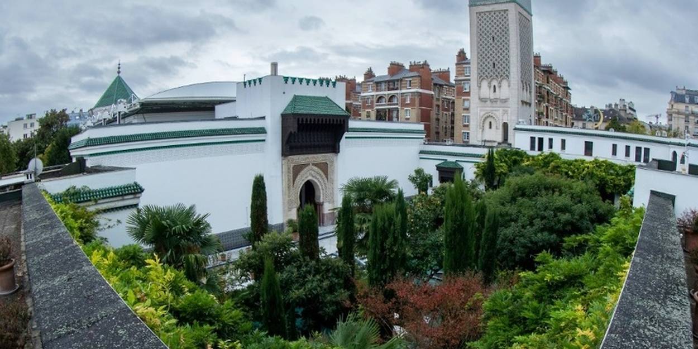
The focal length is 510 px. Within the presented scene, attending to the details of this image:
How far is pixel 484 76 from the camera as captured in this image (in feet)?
85.3

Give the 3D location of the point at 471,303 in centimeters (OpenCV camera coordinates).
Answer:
(190, 200, 798)

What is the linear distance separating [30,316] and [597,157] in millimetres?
19874

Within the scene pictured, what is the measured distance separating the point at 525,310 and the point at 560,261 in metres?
1.47

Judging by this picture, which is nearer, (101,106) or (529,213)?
(529,213)

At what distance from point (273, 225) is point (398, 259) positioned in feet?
25.8

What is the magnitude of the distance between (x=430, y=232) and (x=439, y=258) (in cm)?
125

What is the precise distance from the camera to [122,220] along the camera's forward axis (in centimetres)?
1011

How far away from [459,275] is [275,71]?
411 inches

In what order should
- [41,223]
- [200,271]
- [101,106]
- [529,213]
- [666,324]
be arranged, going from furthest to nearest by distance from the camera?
1. [101,106]
2. [529,213]
3. [200,271]
4. [41,223]
5. [666,324]

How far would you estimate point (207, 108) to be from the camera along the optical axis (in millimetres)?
21328

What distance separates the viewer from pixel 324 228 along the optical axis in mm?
19188

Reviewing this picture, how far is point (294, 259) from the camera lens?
10.7 m

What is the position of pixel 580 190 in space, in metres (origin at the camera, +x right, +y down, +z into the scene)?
(5.58, 0.39, 12.39)

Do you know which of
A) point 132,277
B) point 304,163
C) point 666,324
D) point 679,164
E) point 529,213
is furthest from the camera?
point 304,163

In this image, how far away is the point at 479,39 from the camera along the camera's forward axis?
25.9 metres

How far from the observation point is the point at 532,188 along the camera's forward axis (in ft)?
42.5

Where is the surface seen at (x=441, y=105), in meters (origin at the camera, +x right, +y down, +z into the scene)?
(6.26, -4.69, 34.84)

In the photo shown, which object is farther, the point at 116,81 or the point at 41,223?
the point at 116,81

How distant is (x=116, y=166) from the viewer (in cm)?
1348

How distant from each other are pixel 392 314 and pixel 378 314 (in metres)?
0.35

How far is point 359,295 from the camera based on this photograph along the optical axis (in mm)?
10125
